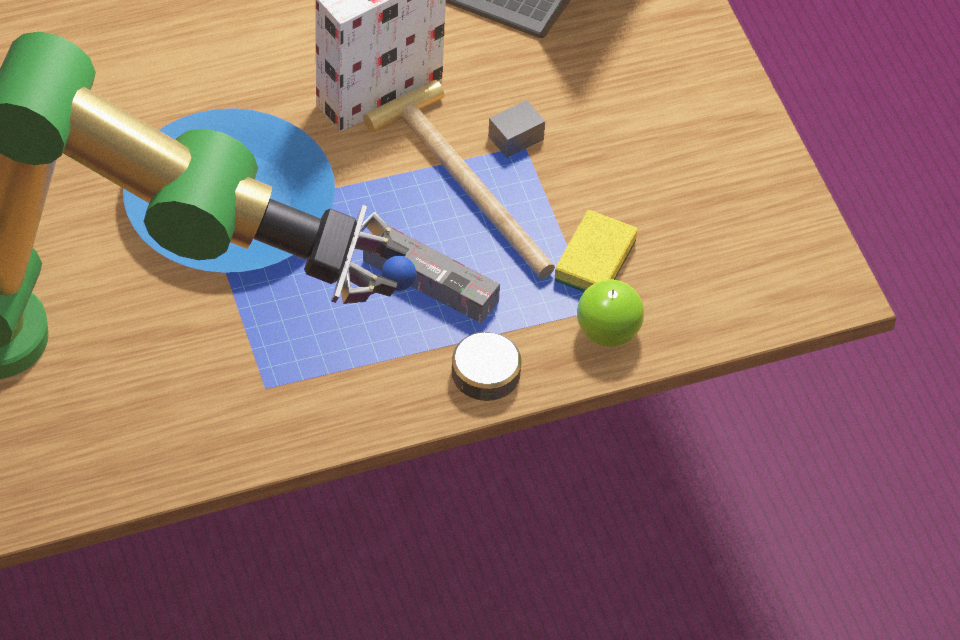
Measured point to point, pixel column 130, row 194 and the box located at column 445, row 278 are 0.42 metres apart.
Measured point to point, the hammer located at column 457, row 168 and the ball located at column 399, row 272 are 0.51 metres apart.
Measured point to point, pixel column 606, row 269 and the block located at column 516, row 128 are 0.25 metres apart.
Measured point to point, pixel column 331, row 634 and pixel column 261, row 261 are 0.80 metres apart.
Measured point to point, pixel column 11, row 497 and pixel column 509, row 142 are 0.81 metres apart.
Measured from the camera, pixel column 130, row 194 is 3.97 metres away.
